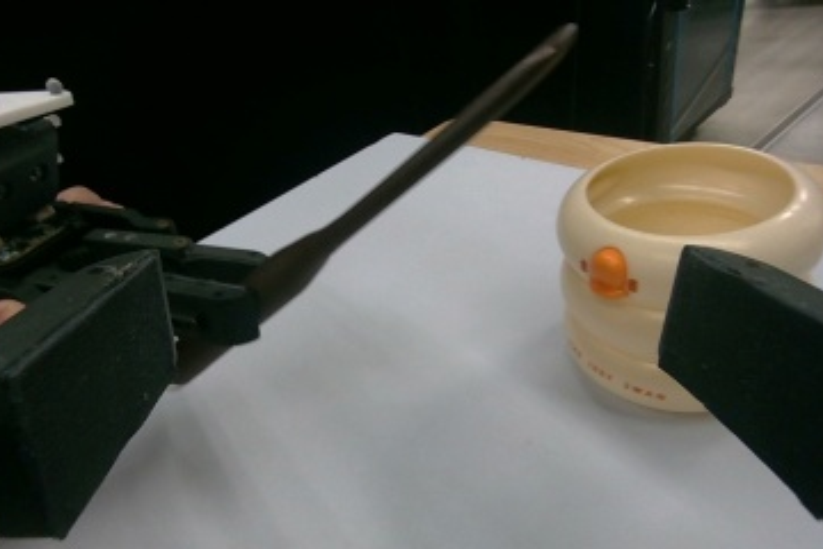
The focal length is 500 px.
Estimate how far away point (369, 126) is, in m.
1.389
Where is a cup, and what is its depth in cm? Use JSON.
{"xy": [716, 195], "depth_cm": 23.4}
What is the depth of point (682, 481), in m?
0.212
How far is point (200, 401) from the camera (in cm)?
33.0
